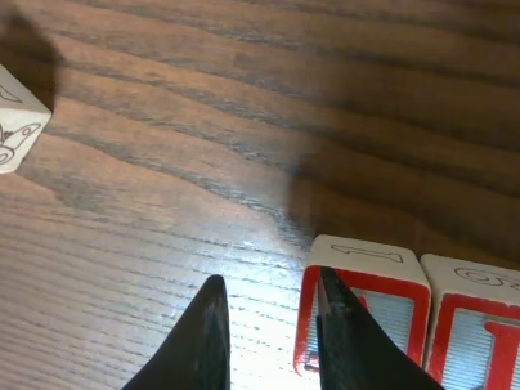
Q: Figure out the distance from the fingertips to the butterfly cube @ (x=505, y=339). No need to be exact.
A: 5 centimetres.
